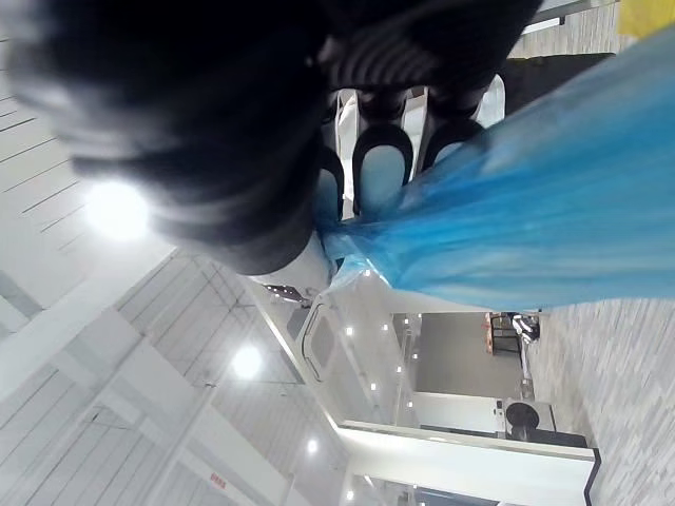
Prompt: Check which of the spot at pixel (366, 178) and the spot at pixel (218, 241) is farther from the camera.
Response: The spot at pixel (366, 178)

Prompt: what depth is the spot at pixel (439, 146) at
Response: 105 millimetres

Prompt: what is distance of the spot at pixel (488, 82) to the camera
Response: 80 millimetres

Prompt: How far from the camera would you say the spot at pixel (508, 44) is?
Response: 68 millimetres

Prompt: Please tell me the depth of the spot at pixel (601, 227) as seen from the camera.
Response: 77 millimetres

Prompt: Judging from the image, how far is the spot at pixel (446, 157) from the spot at pixel (366, 178)?
Response: 27 millimetres

Prompt: What is the depth value of the spot at pixel (446, 157)?
Response: 96 millimetres

